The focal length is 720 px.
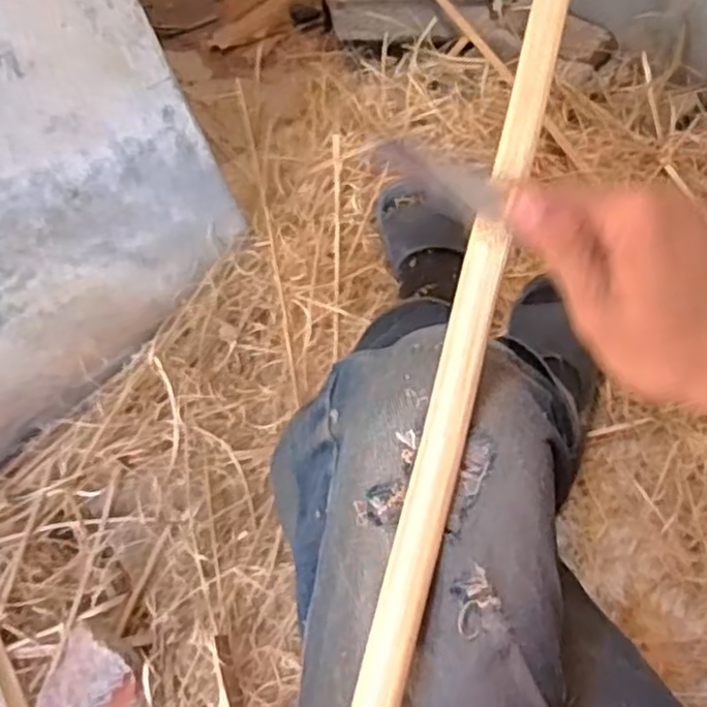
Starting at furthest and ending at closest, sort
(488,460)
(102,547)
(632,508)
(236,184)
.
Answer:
(236,184) > (102,547) > (632,508) > (488,460)

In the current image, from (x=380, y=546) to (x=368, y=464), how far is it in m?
0.036

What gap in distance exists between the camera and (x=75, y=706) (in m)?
0.802

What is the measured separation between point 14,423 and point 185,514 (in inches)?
10.56

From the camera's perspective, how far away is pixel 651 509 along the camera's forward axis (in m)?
0.810

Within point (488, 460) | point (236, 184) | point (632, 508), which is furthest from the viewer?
point (236, 184)

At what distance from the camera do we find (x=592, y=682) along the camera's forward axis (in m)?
0.378

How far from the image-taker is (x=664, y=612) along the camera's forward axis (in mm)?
764

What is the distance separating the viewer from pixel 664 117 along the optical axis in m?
1.013

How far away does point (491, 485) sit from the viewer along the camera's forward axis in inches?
12.27

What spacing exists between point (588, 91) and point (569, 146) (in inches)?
7.53

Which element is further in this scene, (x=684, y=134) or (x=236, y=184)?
(x=236, y=184)

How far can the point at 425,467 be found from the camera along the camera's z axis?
0.311m

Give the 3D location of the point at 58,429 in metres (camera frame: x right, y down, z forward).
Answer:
(-0.353, 0.092, 0.970)

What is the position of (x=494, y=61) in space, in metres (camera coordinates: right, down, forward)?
(0.225, -0.452, 1.081)

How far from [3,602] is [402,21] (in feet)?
3.351

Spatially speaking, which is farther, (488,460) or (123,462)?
(123,462)

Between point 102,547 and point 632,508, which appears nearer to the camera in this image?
point 632,508

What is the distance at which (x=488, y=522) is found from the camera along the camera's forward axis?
12.17 inches

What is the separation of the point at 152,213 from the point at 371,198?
0.296m

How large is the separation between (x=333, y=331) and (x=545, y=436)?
2.111ft

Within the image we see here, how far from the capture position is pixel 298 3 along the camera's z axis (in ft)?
4.449

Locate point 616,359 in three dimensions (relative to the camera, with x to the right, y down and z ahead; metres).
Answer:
(0.114, 0.002, 0.294)
